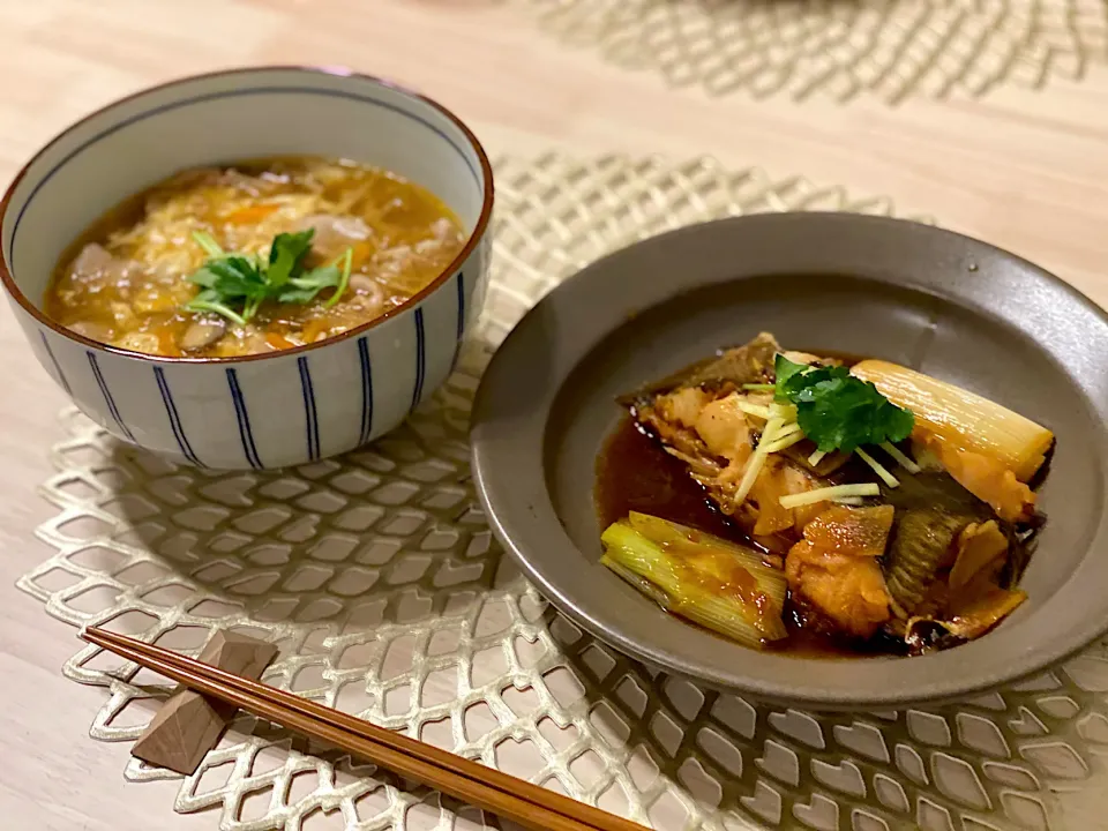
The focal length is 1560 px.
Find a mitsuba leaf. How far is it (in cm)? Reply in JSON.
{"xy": [839, 406], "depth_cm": 48.2}
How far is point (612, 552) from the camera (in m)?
0.478
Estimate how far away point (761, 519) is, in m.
0.489
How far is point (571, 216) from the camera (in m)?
0.631
